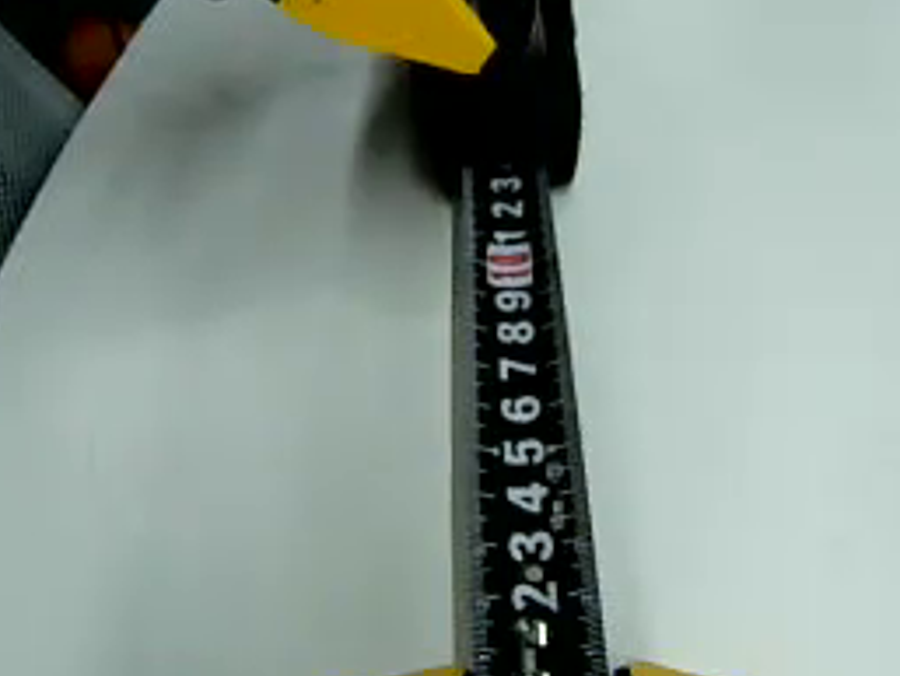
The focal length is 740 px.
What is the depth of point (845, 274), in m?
0.182
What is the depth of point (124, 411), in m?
0.174
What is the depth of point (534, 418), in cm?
14.9
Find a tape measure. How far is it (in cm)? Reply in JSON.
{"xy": [530, 614], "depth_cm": 11.6}
